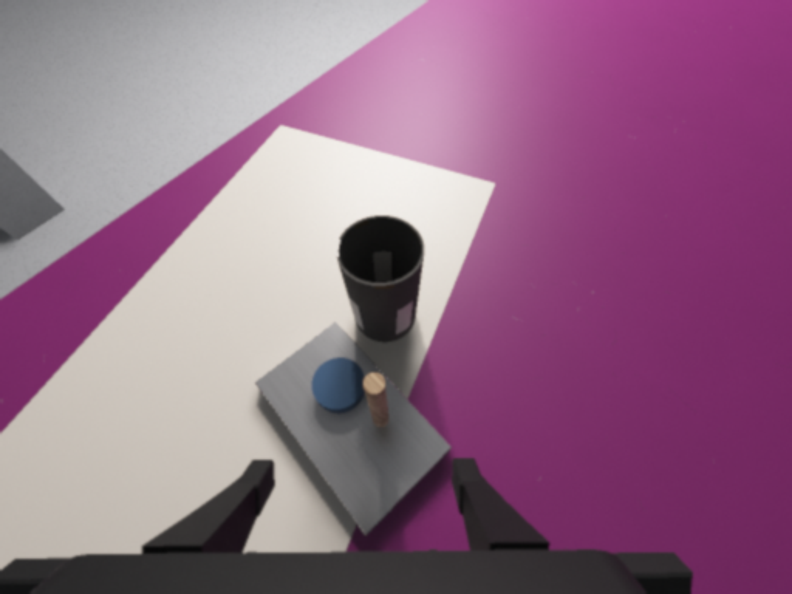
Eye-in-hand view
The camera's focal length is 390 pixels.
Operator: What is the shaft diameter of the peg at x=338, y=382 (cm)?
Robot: 3 centimetres
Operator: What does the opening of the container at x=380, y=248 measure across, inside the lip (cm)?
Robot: 5 centimetres
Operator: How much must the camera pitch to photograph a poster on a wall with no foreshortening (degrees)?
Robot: 59 degrees
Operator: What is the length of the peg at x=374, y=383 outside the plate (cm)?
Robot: 7 centimetres
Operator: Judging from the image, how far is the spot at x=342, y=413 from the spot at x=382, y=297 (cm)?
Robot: 8 centimetres
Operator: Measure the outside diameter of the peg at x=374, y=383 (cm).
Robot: 1 centimetre
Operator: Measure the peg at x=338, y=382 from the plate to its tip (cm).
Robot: 1 centimetre
